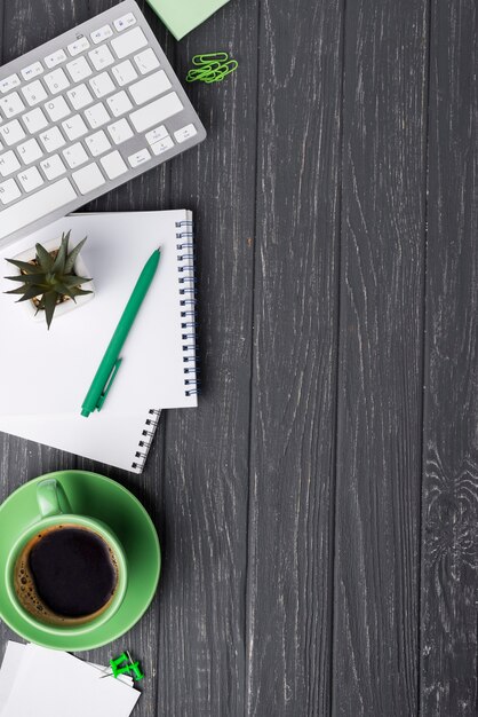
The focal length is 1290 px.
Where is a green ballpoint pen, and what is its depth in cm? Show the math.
Location: (119, 339)
Edge pixels: (87, 416), (158, 249)
Apparent size = √((158 - 87)² + (416 - 249)²) = 181 px
True size ≈ 13.3 cm
Distance = focal length × true size / apparent size = 1290 × 13.3 / 181 = 94.8 cm
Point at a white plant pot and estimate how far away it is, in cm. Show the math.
Location: (66, 304)
Edge pixels: (33, 246), (73, 308)
Apparent size = √((73 - 33)² + (308 - 246)²) = 74 px
True size ≈ 5.3 cm
Distance = focal length × true size / apparent size = 1290 × 5.3 / 74 = 92.4 cm
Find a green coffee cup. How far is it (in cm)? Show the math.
Location: (65, 568)
Edge pixels: (49, 479), (77, 635)
Apparent size = √((77 - 49)² + (635 - 479)²) = 158 px
True size ≈ 11.2 cm
Distance = focal length × true size / apparent size = 1290 × 11.2 / 158 = 91.4 cm
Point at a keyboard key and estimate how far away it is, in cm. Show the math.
Location: (156, 111)
Edge pixels: (133, 124), (180, 100)
Apparent size = √((180 - 133)² + (124 - 100)²) = 53 px
True size ≈ 3.8 cm
Distance = focal length × true size / apparent size = 1290 × 3.8 / 53 = 92.5 cm
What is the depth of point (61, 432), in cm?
95.5
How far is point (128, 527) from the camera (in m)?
0.950
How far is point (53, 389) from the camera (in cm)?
95.2
